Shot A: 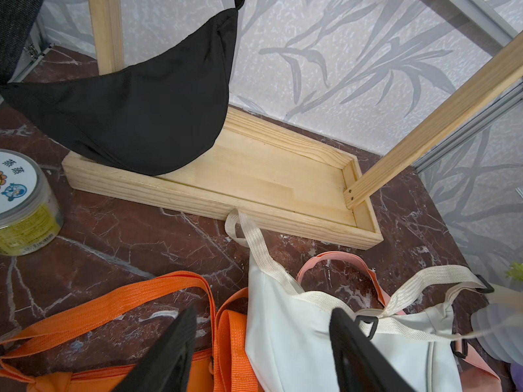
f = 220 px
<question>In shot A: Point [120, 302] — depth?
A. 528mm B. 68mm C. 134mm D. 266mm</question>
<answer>D. 266mm</answer>
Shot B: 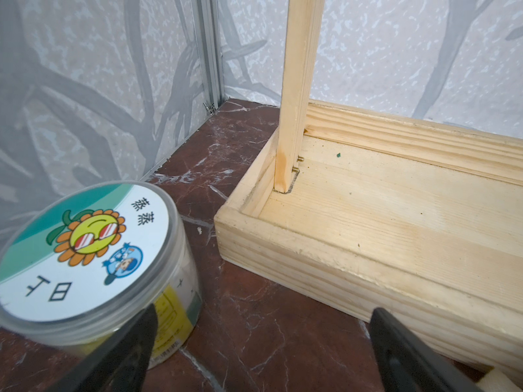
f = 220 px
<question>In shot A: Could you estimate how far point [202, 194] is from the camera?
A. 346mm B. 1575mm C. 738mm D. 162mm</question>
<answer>A. 346mm</answer>
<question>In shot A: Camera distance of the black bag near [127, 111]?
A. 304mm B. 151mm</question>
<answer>A. 304mm</answer>
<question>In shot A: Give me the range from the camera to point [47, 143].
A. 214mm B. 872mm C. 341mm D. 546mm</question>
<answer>C. 341mm</answer>
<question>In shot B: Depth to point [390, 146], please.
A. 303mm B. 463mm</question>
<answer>A. 303mm</answer>
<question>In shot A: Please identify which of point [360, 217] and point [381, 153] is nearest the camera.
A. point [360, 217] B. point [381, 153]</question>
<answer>A. point [360, 217]</answer>
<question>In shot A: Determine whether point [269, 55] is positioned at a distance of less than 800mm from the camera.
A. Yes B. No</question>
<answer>A. Yes</answer>
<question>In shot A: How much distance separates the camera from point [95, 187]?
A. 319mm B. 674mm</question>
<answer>A. 319mm</answer>
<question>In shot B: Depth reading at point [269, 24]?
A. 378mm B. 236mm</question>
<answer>A. 378mm</answer>
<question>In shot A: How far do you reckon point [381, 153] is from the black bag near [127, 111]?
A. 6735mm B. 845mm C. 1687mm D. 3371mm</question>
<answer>B. 845mm</answer>
